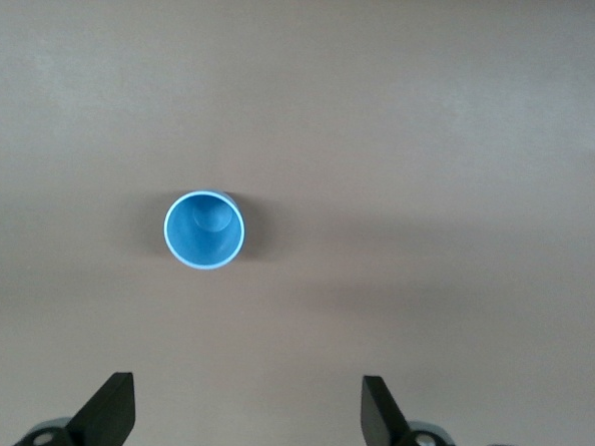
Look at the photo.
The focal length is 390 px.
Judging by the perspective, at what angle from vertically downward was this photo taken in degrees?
about 13 degrees
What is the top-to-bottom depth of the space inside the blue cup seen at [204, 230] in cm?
about 8.2 cm
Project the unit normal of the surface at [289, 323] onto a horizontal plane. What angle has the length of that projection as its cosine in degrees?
about 90 degrees
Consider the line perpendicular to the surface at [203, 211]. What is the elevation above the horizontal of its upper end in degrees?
about 84 degrees
